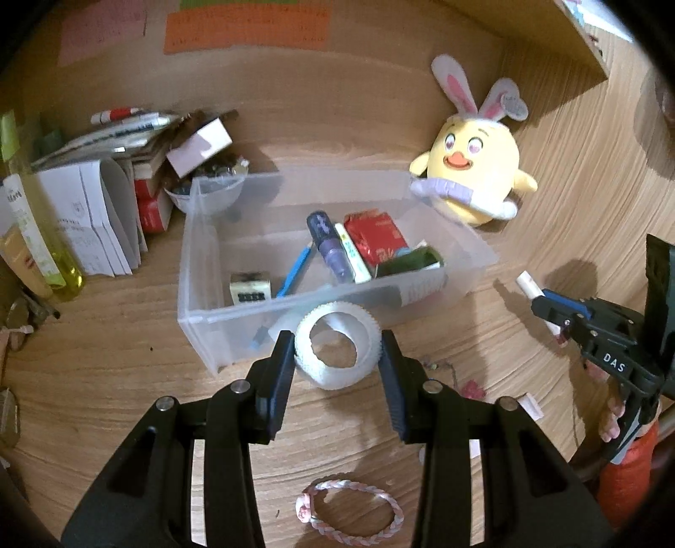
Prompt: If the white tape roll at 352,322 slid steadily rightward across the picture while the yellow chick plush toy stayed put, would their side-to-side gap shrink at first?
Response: yes

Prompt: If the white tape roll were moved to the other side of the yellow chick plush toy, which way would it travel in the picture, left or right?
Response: right

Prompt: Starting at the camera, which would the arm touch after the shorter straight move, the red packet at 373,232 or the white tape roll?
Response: the white tape roll

